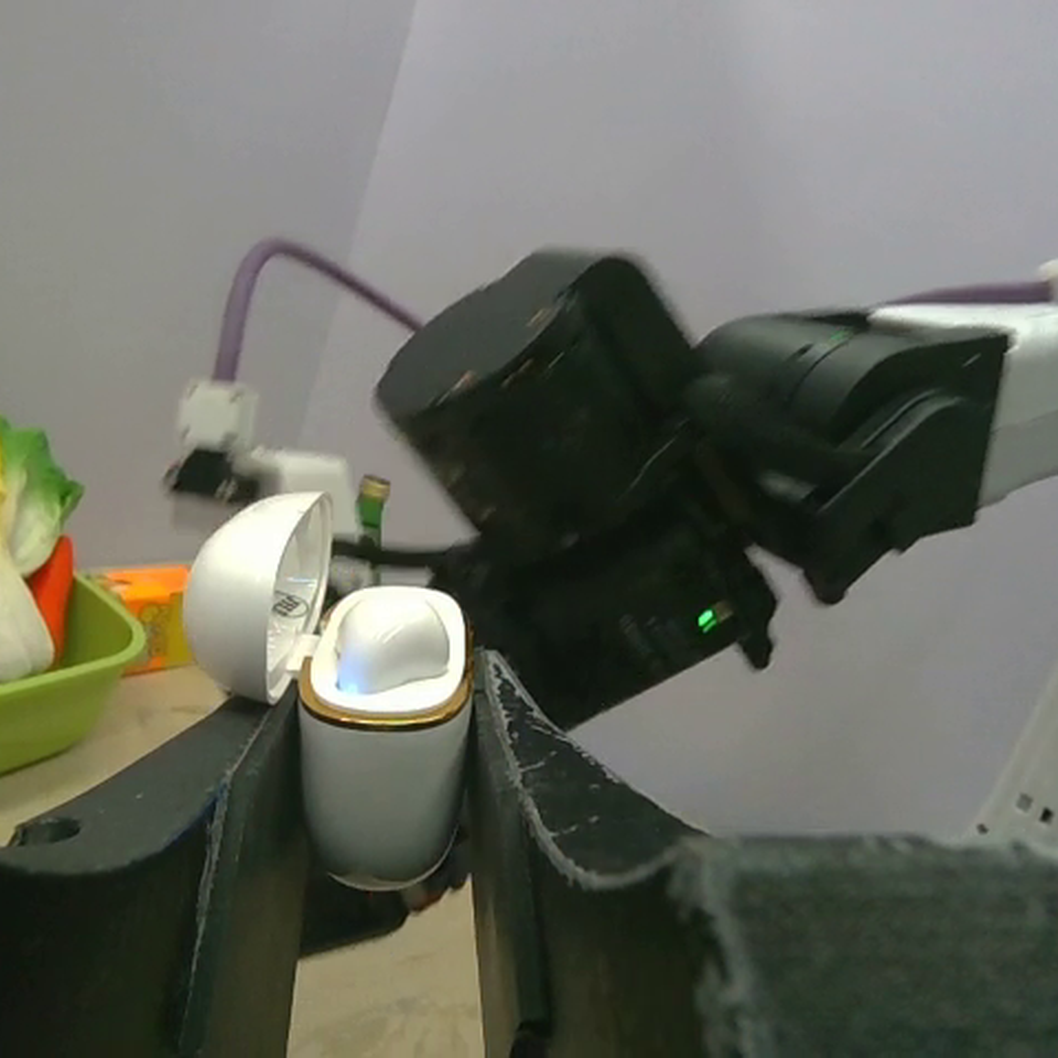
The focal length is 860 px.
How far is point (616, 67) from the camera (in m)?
0.81
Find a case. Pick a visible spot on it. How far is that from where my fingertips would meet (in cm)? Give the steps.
Where the fingertips would meet: pixel (392, 678), depth ~ 14.8 cm
Case: pixel (384, 761), depth ~ 10.1 cm
Forward = object depth - fingertip depth = 10.1 - 14.8 = -4.7 cm
Right of the fingertips ~ 0.2 cm
Down from the fingertips ~ 0.2 cm
Total distance = sqrt(forward**2 + right**2 + down**2) = sqrt((-4.7)**2 + 0.2**2 + 0.2**2) = 4.7 cm
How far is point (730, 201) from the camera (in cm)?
75.6
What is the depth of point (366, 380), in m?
0.99
